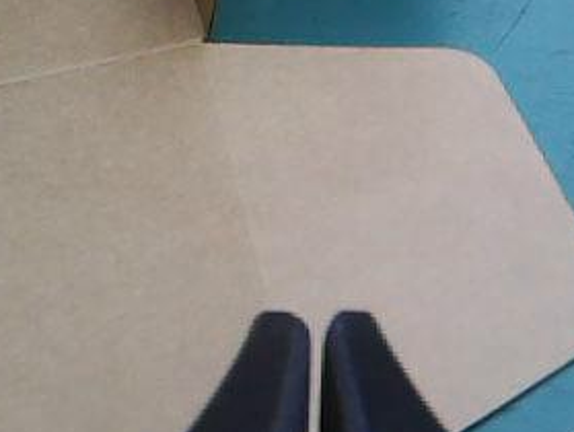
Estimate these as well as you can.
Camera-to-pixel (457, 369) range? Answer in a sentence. Relative to the camera, pixel (457, 369) sits at a depth of 28.2 cm.
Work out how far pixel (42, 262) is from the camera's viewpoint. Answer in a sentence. Looking through the camera, pixel (42, 262) is about 30.7 cm away.
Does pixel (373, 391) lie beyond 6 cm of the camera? Yes.
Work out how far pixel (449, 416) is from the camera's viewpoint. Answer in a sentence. Along the camera's viewing axis, pixel (449, 416) is 27.4 cm out.
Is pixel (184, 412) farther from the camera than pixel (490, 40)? No.
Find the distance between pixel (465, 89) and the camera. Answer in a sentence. Pixel (465, 89) has a depth from the camera of 34.7 cm.
